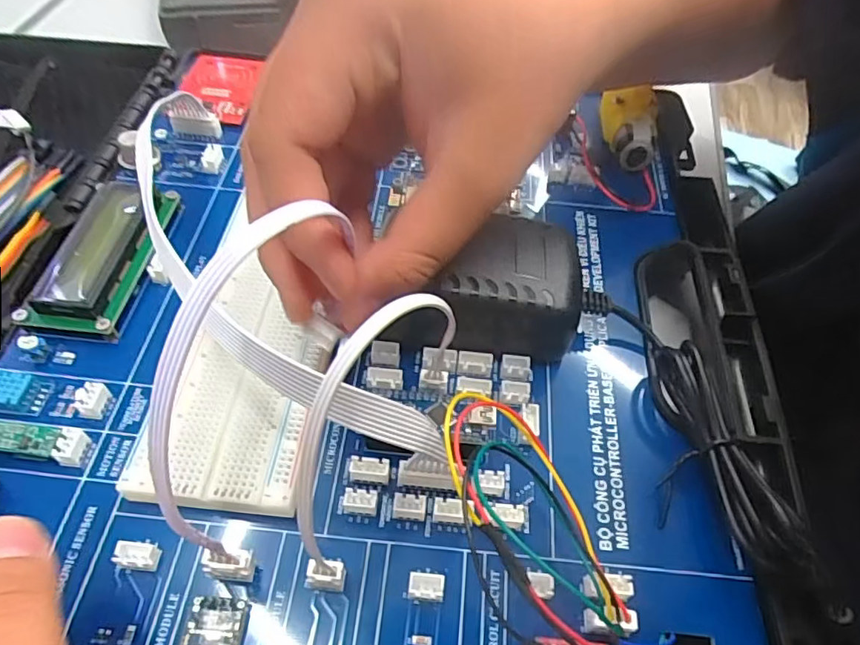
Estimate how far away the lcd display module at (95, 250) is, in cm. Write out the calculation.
Endpoints: (129, 181), (52, 333)
Physical size ≈ 7.0 cm
Size in pixels = √((129 − 52)² + (333 − 181)²) = 170 px
Focal length ≈ 560 px
Depth = focal length × physical size / size in pixels = 560 × 7.0 / 170 = 23.1 cm
